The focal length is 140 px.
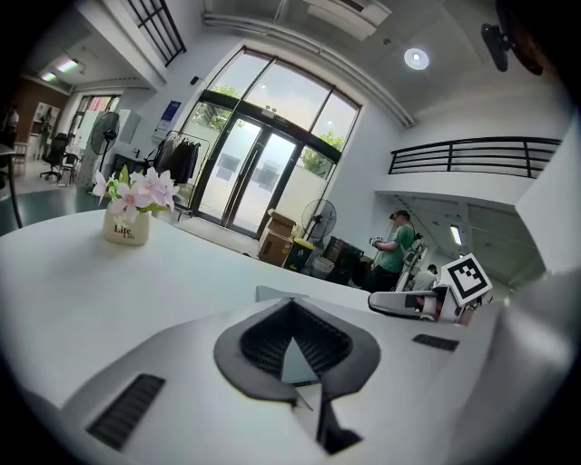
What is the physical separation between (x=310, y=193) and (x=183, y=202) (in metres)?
2.878

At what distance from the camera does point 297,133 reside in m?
2.631

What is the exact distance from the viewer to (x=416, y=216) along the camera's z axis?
3679 mm

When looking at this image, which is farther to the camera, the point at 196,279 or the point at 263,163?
the point at 263,163

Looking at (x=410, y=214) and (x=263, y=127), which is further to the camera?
(x=410, y=214)

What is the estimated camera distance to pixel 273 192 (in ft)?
9.557

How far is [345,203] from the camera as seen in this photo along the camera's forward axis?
3.012 metres

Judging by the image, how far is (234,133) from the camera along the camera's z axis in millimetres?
2418

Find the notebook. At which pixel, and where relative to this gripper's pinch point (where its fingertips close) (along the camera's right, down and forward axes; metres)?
(270, 292), offset (-0.058, 0.094, 0.209)

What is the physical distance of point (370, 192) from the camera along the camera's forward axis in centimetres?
309.1

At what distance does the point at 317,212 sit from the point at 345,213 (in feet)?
2.179

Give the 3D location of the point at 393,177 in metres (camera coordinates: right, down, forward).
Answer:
(2.419, -1.312, 2.695)

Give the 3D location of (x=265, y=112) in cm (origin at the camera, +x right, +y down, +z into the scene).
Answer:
(-55.3, -257.5, 234.9)

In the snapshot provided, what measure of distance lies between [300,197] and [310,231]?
797mm

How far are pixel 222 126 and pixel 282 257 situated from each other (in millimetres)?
2983

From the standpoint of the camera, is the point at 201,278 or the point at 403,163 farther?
the point at 403,163

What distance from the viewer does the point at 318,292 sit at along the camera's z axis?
45.2 cm

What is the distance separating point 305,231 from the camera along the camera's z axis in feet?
10.747
